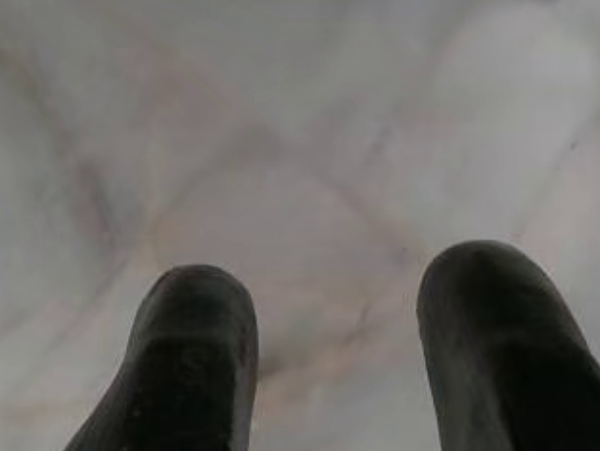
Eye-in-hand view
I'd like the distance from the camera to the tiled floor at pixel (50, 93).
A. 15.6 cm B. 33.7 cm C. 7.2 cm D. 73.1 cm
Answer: D. 73.1 cm
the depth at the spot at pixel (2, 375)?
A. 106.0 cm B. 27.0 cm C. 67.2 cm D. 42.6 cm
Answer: C. 67.2 cm
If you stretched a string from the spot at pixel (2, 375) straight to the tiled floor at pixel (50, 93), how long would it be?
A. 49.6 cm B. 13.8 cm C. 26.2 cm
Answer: C. 26.2 cm
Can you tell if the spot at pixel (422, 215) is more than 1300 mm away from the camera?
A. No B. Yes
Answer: A. No
